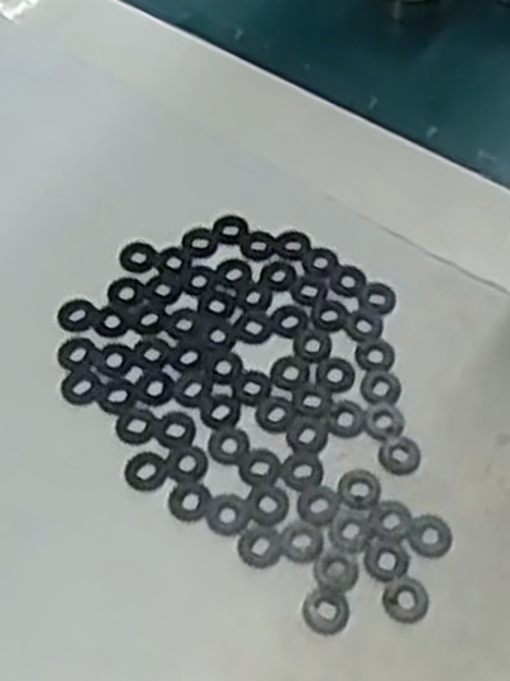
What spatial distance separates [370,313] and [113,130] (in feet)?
0.350

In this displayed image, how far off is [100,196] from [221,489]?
105mm

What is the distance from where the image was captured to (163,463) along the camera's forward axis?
284 mm

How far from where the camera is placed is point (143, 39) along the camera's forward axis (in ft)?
1.217

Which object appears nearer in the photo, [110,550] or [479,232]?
[110,550]

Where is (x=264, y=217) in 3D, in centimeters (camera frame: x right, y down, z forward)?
(0.3, -3.7, 32.6)

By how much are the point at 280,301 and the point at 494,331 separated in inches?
2.38

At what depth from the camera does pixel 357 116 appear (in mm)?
349

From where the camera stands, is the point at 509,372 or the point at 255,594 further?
the point at 509,372

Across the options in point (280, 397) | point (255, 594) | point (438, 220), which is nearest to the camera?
point (255, 594)

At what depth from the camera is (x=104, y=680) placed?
0.844ft

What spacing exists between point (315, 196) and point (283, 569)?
0.117 m

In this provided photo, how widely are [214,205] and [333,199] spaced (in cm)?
3.6

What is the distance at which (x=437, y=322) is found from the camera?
30.7 cm

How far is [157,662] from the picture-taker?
0.259m

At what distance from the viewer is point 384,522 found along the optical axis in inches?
10.78

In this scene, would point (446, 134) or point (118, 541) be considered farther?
point (446, 134)

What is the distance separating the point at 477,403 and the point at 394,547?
47mm

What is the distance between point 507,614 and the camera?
0.854ft

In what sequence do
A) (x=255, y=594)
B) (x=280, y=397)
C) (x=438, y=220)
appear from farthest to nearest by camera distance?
1. (x=438, y=220)
2. (x=280, y=397)
3. (x=255, y=594)

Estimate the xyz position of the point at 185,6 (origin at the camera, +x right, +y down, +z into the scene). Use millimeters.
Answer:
(-25, -118, 379)

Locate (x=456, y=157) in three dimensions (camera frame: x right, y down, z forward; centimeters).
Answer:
(6.4, -5.8, 33.9)

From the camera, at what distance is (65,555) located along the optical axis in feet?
0.894
